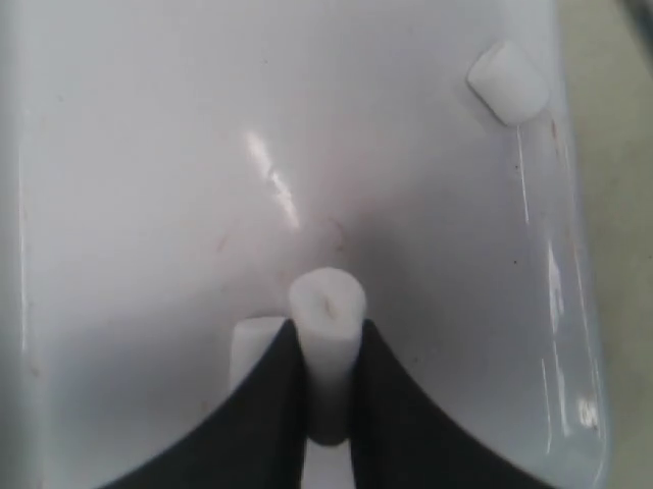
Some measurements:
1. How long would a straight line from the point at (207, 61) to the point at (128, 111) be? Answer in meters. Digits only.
0.027
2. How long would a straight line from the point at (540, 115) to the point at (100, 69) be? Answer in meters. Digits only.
0.149
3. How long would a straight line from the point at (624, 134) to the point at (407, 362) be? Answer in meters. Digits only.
0.140
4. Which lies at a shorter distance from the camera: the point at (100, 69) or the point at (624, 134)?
point at (100, 69)
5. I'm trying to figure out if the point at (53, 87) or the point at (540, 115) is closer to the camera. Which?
point at (53, 87)
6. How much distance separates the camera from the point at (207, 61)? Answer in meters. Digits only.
0.143
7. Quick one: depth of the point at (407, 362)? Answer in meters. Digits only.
0.158
